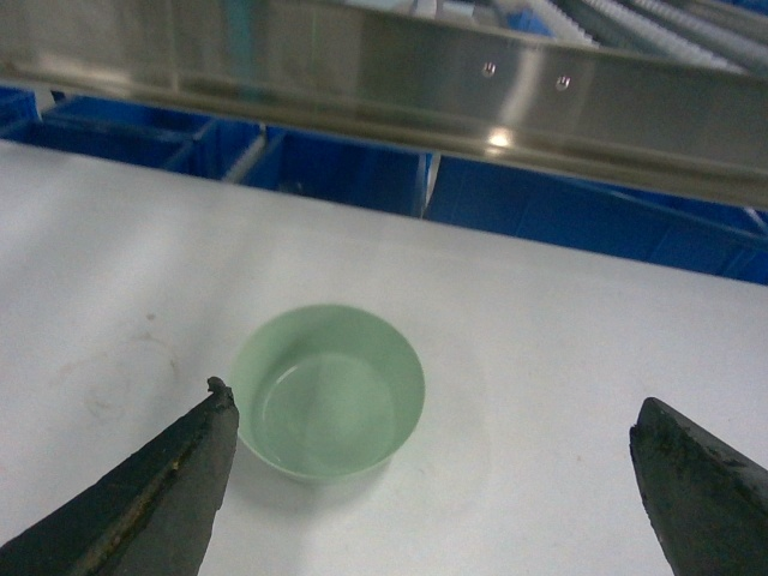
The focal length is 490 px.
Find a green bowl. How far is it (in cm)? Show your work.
Position in the image: (329, 390)
Edge pixels: (314, 305), (345, 477)
Apparent size = √((345 − 314)² + (477 − 305)²) = 175 px
Physical size ≈ 11.4 cm
Distance from the camera = focal length × physical size ÷ apparent size = 490 × 11.4 ÷ 175 = 31.9 cm
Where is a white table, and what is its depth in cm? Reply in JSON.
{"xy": [108, 240], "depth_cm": 41.6}
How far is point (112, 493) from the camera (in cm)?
6.9
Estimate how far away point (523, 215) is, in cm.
69.9
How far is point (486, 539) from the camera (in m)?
0.290
